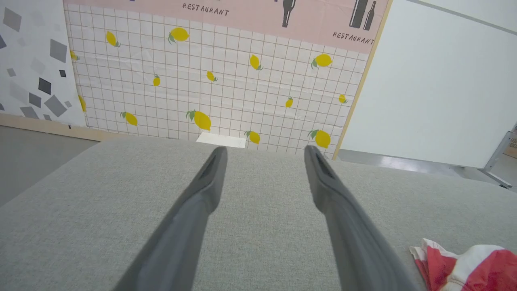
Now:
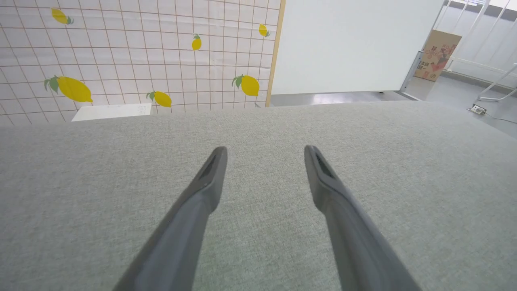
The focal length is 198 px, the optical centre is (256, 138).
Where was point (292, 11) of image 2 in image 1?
[370, 84]
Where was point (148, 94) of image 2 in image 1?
[245, 132]
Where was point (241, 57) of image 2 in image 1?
[320, 116]
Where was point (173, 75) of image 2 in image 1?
[266, 122]
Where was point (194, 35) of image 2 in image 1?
[289, 97]
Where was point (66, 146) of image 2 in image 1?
[232, 158]
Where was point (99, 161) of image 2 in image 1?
[250, 168]
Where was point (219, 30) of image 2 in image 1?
[308, 95]
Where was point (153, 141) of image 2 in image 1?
[273, 165]
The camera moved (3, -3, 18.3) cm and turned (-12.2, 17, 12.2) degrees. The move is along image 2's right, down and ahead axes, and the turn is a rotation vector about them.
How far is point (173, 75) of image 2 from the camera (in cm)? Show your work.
Same point in image 1: (266, 122)
Lens distortion: small
With the camera's turn undone = (266, 122) rotated by (12.2, -17, -12.2) degrees = (197, 82)
Disparity in x = 197 − 173 = 24 px
Pixels from centre = 197 − 256 = -59 px
Depth = (focal length × move right − pixels from centre × move ahead) / disparity = (198 × 3 − (-59) × 18.3) / 24 = (594 − (-1079.7)) / 24 = 1673.7 / 24 = 69.7 cm
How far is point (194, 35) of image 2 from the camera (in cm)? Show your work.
Same point in image 1: (289, 97)
Lens distortion: small
With the camera's turn undone = (289, 97) rotated by (12.2, -17, -12.2) degrees = (215, 50)
Disparity in x = 215 − 194 = 21 px
Pixels from centre = 215 − 256 = -41 px
Depth = (focal length × move right − pixels from centre × move ahead) / disparity = (198 × 3 − (-41) × 18.3) / 21 = (594 − (-750.3)) / 21 = 1344.3 / 21 = 64.0 cm
